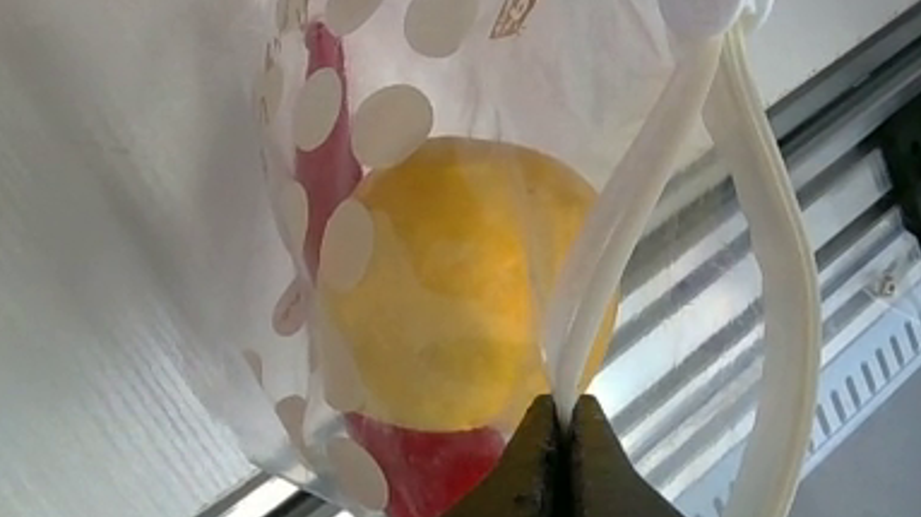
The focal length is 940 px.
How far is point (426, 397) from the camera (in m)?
0.18
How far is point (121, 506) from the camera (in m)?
0.28
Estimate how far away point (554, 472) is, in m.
0.11
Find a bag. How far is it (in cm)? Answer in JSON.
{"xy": [482, 92], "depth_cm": 18.3}
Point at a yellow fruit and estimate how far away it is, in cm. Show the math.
Location: (477, 220)
Edges: (411, 426), (485, 140)
Size in the image = √((485 − 411)² + (426 − 140)²) = 295 px
Physical size ≈ 5.8 cm
Depth = focal length × physical size ÷ size in the image = 940 × 5.8 ÷ 295 = 18.5 cm
